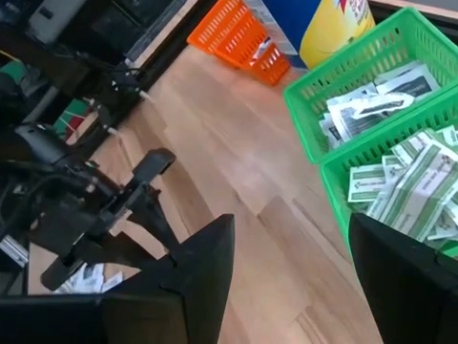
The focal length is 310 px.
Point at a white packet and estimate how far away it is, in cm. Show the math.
Pixel: (368, 181)
Opposite edges: (366, 165), (366, 202)
Span in pixels = 202 - 165 = 37 px
True span: about 3.2 cm
Distance from the camera = focal length * true span / span in pixels = 310 * 3.2 / 37 = 26.8 cm
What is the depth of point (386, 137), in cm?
25.9
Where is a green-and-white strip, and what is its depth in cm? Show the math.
Pixel: (431, 181)
Opposite edges: (401, 177), (443, 206)
Span in pixels = sqrt((443 - 401)^2 + (206 - 177)^2) = 51 px
True span: about 3.5 cm
Distance from the camera = focal length * true span / span in pixels = 310 * 3.5 / 51 = 21.3 cm
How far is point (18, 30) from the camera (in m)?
0.515
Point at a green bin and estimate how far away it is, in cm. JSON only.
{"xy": [405, 39], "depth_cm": 31.9}
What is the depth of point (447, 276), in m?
0.062
